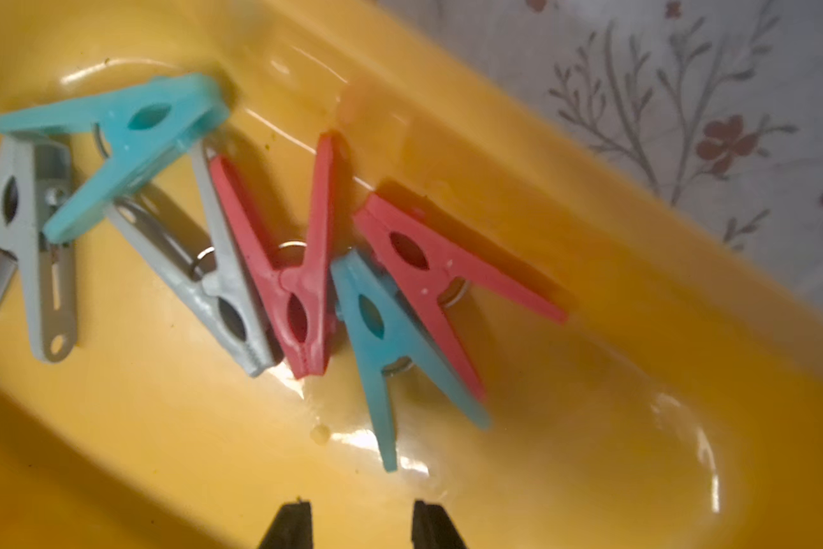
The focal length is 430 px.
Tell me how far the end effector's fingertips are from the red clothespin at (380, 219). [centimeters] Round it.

7 cm

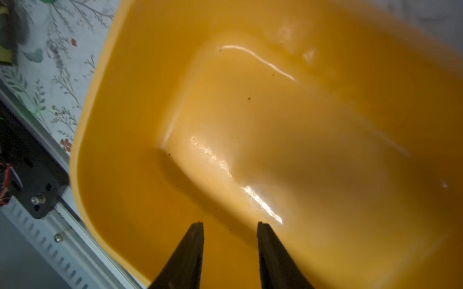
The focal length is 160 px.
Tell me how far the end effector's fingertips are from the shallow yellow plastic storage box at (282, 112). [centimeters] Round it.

9 cm

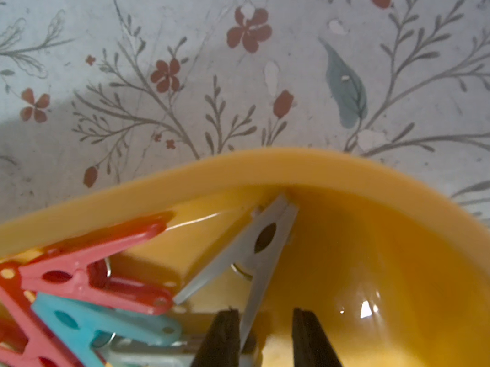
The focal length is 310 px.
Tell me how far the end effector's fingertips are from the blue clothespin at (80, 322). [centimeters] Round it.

7 cm

